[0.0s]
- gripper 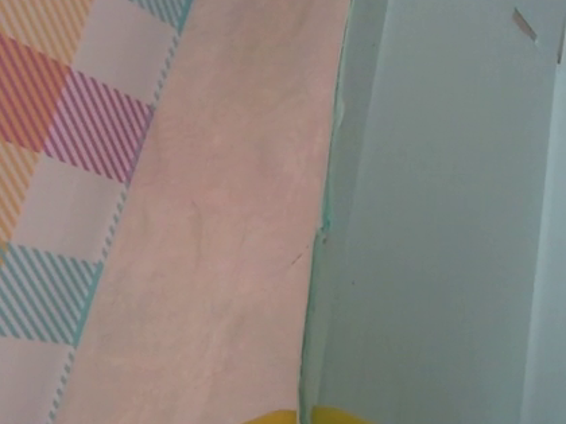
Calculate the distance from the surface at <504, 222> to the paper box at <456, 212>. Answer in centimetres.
2.7
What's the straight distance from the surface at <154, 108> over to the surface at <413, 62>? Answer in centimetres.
47.9
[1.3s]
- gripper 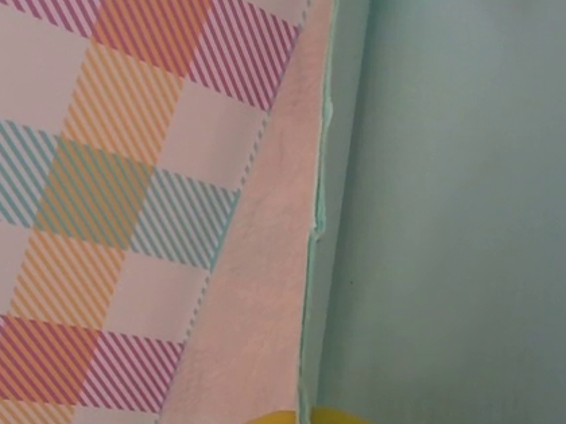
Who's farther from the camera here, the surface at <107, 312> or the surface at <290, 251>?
surface at <107, 312>
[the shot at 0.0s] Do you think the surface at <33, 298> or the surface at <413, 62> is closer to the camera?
surface at <413, 62>
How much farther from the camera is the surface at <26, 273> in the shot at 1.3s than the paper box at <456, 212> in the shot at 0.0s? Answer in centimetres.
34.9
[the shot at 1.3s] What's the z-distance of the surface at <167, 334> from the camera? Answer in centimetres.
56.1
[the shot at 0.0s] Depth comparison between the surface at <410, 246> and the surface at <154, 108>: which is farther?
surface at <154, 108>
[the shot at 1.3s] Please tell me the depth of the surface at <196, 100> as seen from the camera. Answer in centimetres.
51.1
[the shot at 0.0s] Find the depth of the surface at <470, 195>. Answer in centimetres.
14.7
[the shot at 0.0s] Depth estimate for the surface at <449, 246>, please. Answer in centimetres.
13.8
